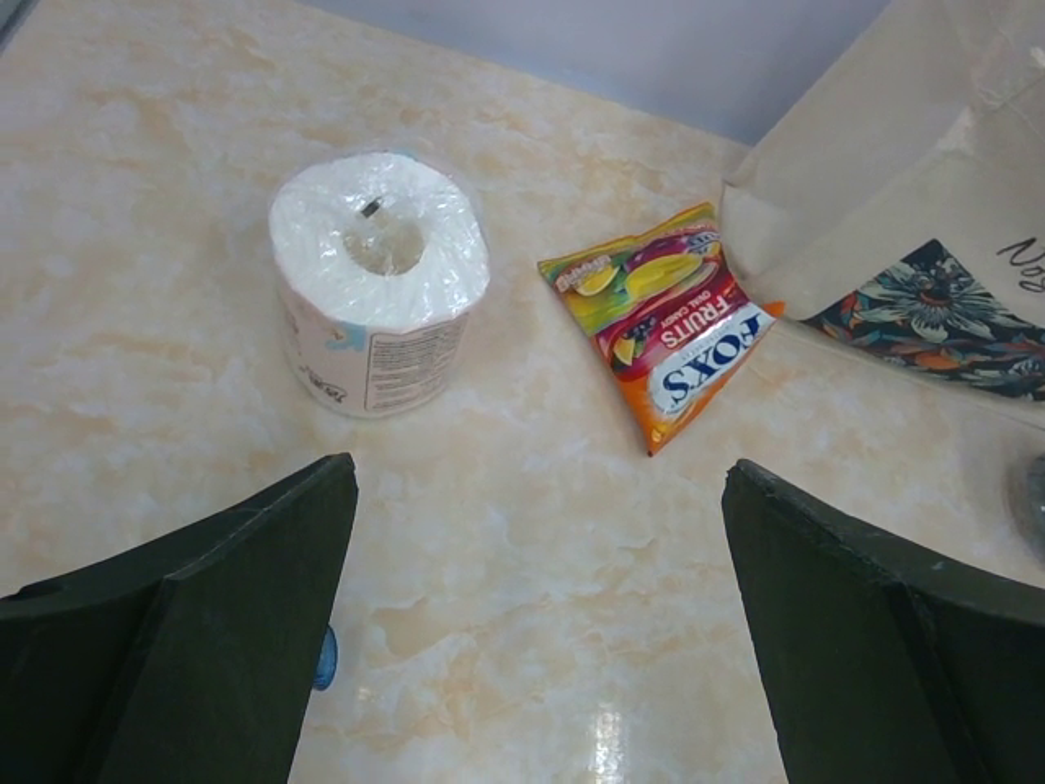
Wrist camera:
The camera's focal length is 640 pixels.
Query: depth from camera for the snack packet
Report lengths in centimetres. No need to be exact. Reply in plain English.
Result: The estimated depth of the snack packet from the camera is 42 cm.
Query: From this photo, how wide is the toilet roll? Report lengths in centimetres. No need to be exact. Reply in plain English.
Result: Edge to edge, the toilet roll spans 10 cm.
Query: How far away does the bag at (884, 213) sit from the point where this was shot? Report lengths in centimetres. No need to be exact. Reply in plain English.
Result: The bag at (884, 213) has a depth from the camera of 38 cm.
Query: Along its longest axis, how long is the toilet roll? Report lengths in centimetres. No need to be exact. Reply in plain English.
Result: The true length of the toilet roll, not its pixel size, is 14 cm.
